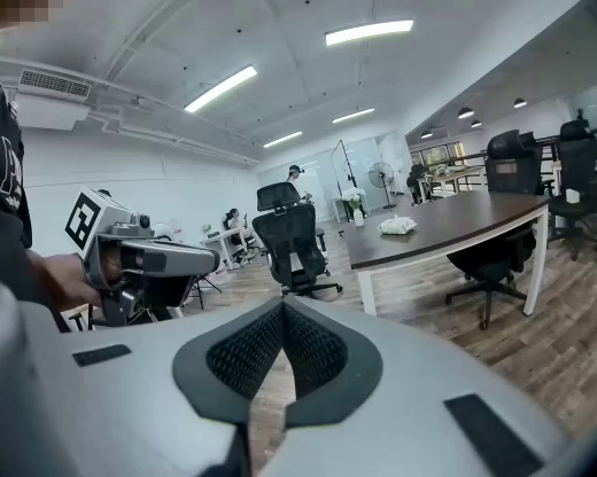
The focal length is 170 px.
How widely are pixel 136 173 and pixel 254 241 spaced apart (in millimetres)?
3067

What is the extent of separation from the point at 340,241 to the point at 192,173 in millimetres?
3638

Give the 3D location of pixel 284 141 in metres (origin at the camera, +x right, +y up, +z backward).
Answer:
(-0.477, 3.392, -5.460)

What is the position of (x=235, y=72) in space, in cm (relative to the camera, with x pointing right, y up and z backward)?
(-77.4, 208.5, -151.7)

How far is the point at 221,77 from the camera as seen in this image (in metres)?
2.219

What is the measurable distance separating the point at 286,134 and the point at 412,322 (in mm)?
5415

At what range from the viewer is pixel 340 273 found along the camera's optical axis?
2281mm

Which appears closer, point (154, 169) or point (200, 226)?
point (154, 169)

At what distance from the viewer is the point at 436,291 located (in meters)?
1.343

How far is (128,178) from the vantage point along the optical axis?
6.578 feet

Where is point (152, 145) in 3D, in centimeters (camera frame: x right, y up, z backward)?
(-288.2, 176.6, -241.9)

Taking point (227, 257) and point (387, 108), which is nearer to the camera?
point (227, 257)

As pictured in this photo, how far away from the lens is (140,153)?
7.245ft

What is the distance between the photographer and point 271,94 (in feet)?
11.158

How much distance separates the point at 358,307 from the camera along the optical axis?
153.8 centimetres

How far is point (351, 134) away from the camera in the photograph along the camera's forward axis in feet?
16.528

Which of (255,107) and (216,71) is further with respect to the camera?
(255,107)

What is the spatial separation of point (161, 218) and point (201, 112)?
275.4 cm

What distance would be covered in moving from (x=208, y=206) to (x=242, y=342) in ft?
14.030

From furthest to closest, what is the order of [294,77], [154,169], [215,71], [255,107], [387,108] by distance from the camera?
1. [387,108]
2. [255,107]
3. [294,77]
4. [154,169]
5. [215,71]

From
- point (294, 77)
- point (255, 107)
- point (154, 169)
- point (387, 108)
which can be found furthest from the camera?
point (387, 108)

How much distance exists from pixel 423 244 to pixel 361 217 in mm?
602

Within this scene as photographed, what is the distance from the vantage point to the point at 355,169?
5.361m
